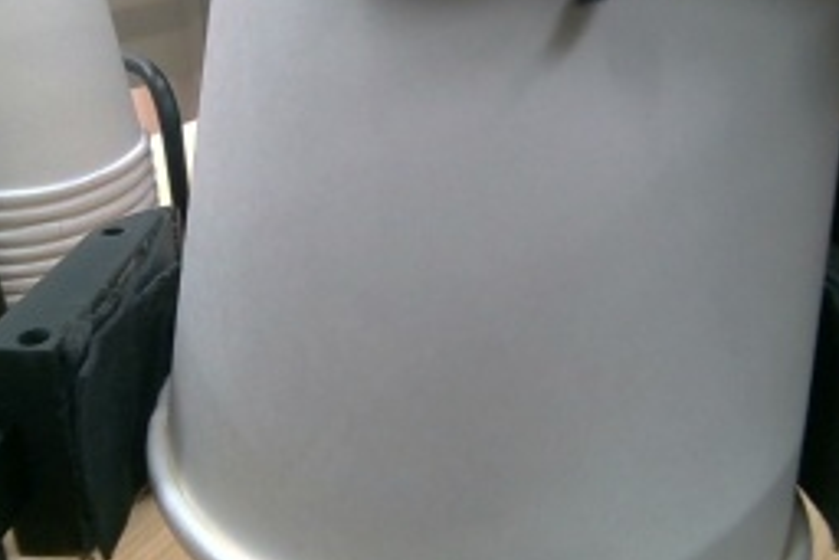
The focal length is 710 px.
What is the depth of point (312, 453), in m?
0.06
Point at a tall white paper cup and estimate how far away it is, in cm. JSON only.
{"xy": [480, 430], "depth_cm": 5.8}
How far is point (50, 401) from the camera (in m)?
0.07
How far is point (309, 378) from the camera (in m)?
0.06
